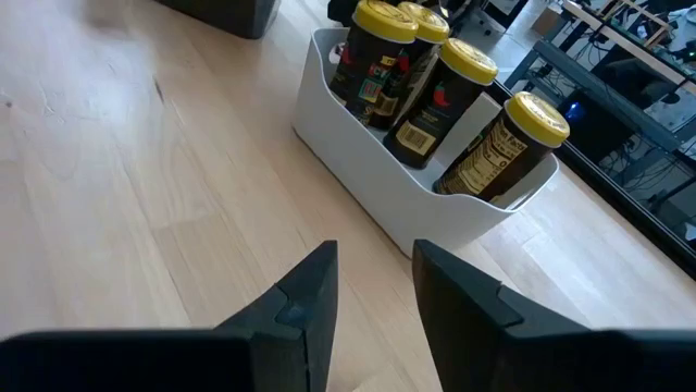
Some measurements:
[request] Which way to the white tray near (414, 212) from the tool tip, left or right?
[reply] right
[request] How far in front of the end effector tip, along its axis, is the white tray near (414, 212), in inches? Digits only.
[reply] 5
